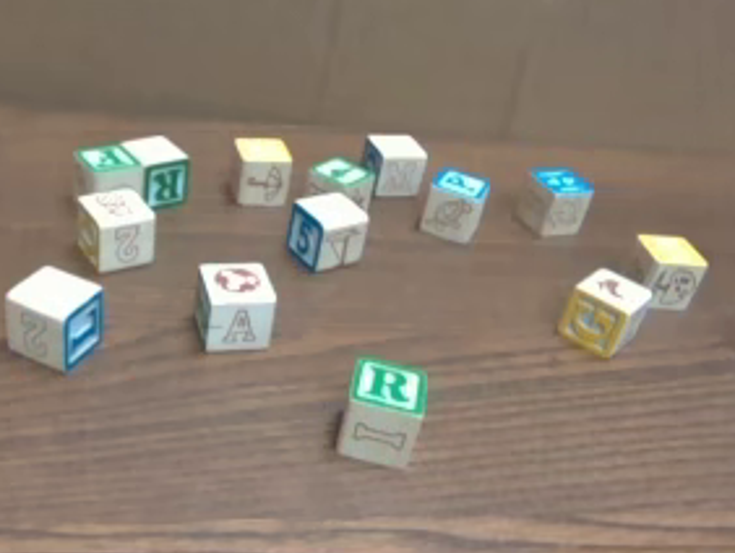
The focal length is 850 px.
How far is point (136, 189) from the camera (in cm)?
47.4
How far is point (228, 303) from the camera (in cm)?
37.5
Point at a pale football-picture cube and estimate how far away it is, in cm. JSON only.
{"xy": [56, 301], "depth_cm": 35.7}
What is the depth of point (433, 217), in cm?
50.5
